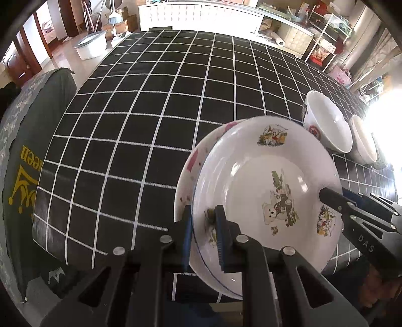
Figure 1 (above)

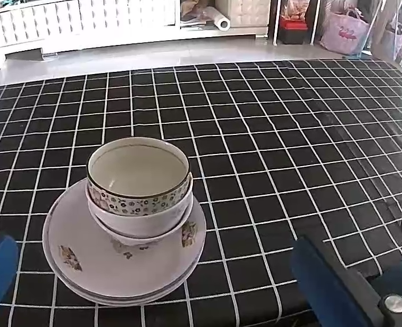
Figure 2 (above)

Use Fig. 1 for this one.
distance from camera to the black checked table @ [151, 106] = 203 millimetres
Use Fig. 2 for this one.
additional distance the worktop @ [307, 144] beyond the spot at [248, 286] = 197 millimetres
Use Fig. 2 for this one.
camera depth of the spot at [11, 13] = 1432 millimetres
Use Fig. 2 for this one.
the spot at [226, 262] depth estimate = 381 millimetres
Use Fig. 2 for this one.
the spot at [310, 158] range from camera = 527 millimetres
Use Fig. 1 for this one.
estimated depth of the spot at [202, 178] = 113 millimetres
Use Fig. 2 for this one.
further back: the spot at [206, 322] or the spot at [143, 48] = the spot at [143, 48]
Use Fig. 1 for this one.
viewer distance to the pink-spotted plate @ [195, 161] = 131 millimetres
